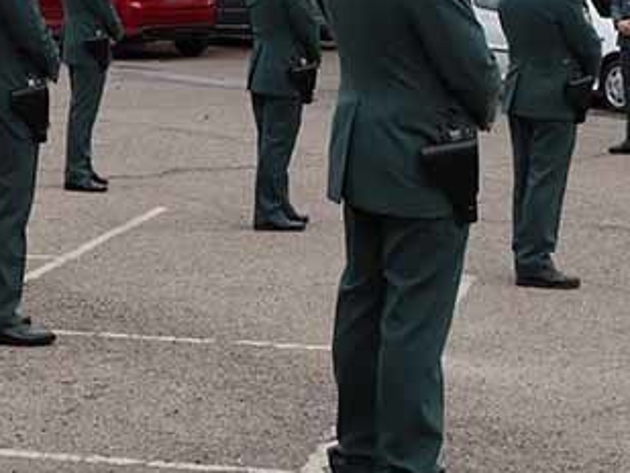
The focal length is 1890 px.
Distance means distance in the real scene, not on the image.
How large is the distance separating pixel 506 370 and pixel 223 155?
8.08 metres

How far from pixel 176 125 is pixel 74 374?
10.8 m

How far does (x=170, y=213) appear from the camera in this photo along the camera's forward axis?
41.7ft

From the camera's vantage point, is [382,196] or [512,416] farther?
[512,416]

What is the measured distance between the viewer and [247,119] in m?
19.1

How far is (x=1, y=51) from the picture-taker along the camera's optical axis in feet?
27.9

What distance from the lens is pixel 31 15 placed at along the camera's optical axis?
8.56 m

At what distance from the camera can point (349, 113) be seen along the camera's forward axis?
5.92 metres

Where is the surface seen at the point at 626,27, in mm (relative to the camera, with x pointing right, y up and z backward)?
(2716, 1824, -16582)

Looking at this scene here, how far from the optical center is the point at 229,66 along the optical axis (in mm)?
26990

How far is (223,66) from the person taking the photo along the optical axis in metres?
27.0

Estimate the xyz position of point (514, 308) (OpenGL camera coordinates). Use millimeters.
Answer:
(993, -359, -9507)

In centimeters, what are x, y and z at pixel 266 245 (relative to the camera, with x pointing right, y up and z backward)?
(-30, -5, -1138)

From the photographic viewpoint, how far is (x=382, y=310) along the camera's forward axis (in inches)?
238

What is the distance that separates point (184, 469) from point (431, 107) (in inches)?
61.8

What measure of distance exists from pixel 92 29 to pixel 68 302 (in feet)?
16.8

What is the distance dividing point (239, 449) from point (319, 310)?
104 inches

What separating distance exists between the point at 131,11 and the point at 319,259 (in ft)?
55.8

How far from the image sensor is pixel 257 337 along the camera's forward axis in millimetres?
8663
